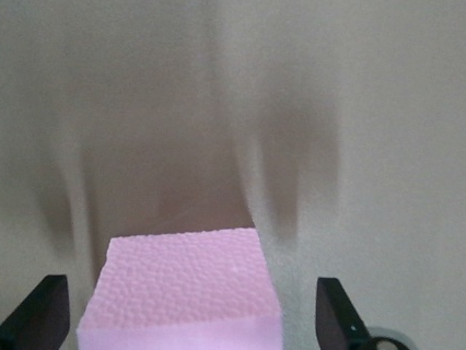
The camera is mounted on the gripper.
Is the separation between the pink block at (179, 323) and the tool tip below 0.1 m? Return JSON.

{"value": true}

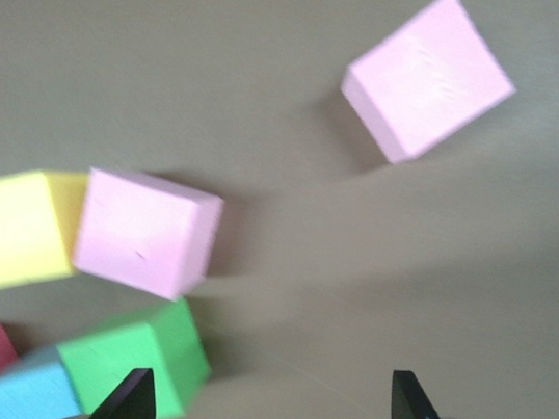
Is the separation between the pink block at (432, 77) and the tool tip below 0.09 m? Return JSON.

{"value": false}

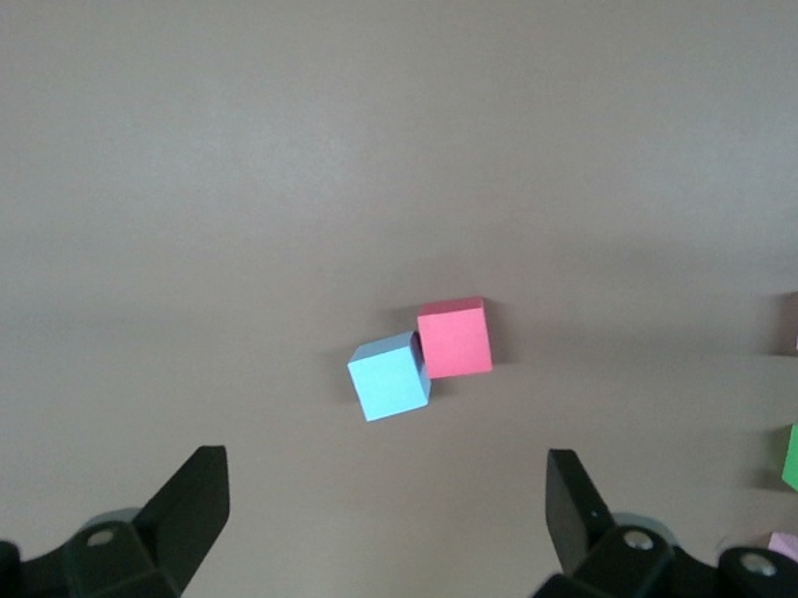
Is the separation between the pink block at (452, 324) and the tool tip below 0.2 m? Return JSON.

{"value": false}

